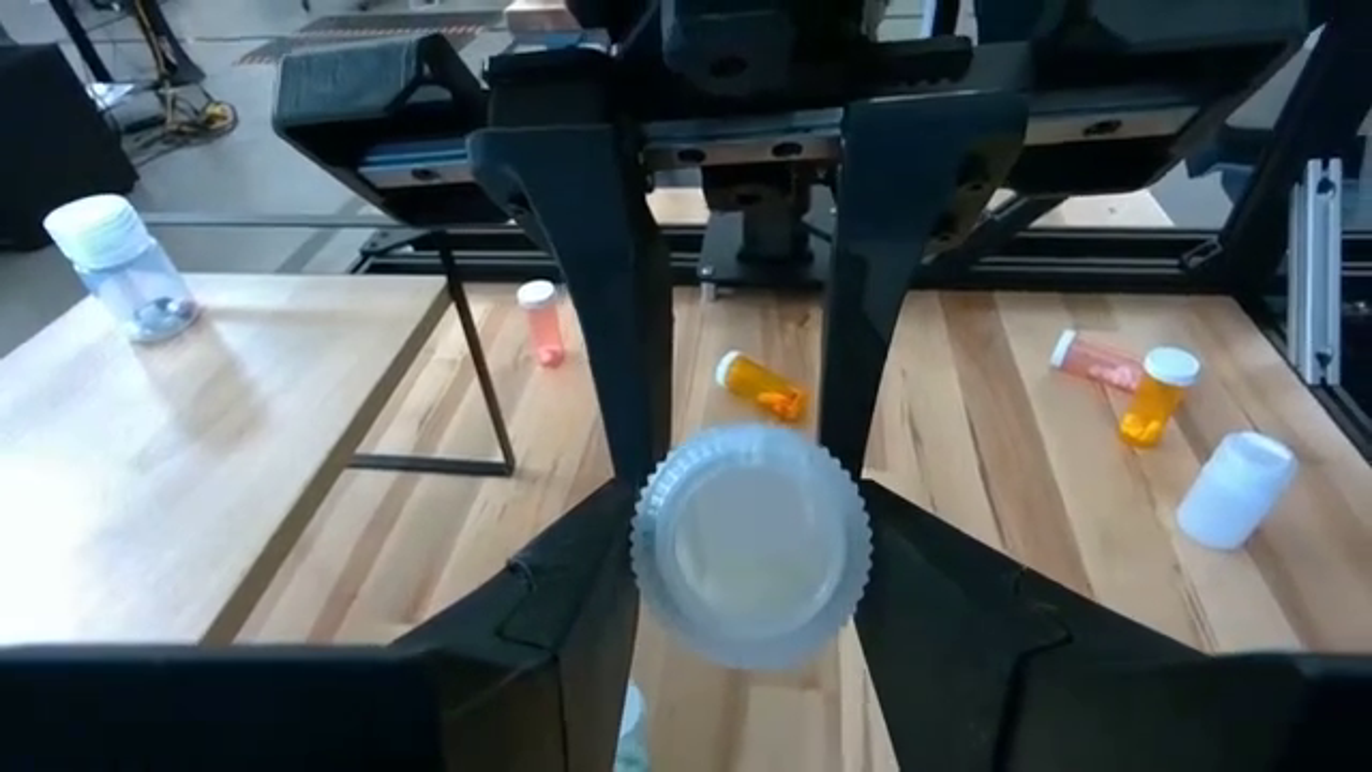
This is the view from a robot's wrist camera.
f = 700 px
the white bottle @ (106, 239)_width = 3.5 cm.
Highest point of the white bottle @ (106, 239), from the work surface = 20.9 cm.
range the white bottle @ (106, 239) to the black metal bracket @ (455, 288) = 15.1 cm.
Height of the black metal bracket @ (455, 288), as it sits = 14.7 cm.
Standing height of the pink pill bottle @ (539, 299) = 5.9 cm.
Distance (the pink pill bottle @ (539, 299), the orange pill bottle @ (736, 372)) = 15.4 cm.
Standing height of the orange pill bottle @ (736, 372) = 2.2 cm.
